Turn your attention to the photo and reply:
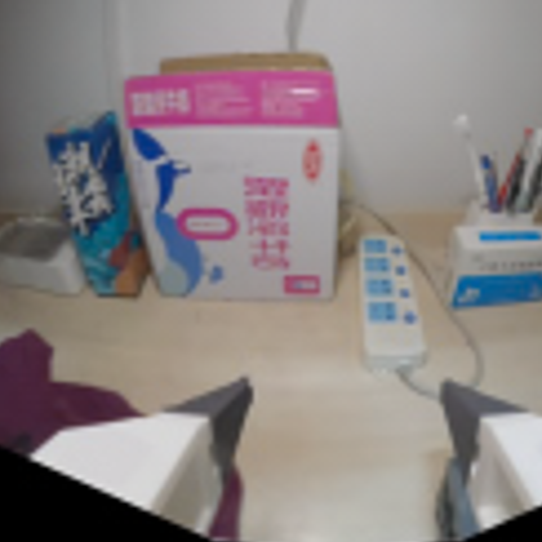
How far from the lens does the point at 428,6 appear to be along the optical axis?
15.54 inches

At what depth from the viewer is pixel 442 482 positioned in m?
0.281

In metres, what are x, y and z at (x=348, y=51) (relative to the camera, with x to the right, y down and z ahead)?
(0.097, -0.293, 0.452)

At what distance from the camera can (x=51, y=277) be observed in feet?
1.618

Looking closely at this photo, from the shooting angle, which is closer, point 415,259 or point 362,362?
point 362,362

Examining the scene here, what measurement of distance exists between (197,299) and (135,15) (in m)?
0.407

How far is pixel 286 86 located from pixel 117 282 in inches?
12.92

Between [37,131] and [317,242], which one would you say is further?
[37,131]

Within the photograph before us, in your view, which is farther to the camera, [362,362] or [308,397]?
[362,362]

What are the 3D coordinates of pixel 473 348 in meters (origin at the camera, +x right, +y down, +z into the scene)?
(0.226, 0.098, 0.399)

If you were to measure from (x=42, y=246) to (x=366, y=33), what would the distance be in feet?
1.815

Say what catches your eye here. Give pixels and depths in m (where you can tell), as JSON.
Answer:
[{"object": "blue carton", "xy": [99, 206], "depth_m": 0.417}, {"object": "wooden desk", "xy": [317, 397], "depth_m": 0.379}, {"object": "white power strip", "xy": [388, 299], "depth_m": 0.432}, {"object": "blue tissue box", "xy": [508, 259], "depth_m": 0.394}, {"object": "maroon cloth", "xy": [6, 384]}]

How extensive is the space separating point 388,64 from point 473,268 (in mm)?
296

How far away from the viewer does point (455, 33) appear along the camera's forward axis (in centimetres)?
41.1

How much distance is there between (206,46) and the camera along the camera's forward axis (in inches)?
18.41

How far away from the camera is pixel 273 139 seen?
354 millimetres

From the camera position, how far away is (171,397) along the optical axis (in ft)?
1.266

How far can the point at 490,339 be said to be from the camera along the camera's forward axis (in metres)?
0.405
